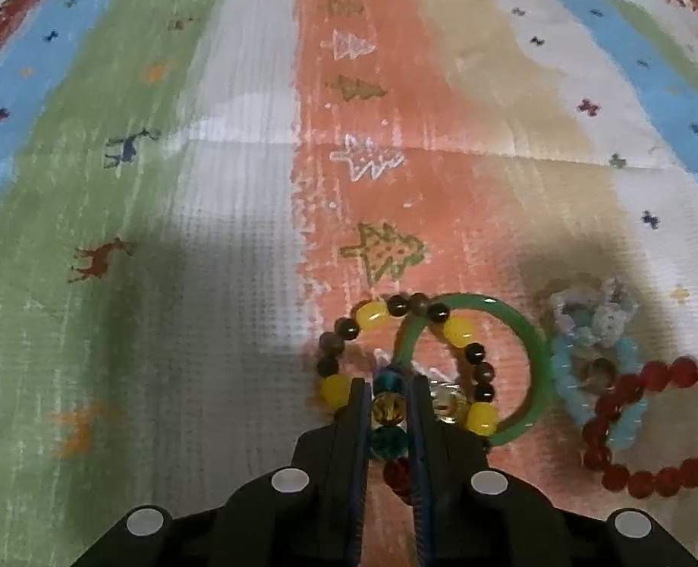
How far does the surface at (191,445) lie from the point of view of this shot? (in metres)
0.171
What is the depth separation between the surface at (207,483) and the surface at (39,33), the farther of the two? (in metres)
0.156
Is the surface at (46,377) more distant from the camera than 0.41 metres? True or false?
false
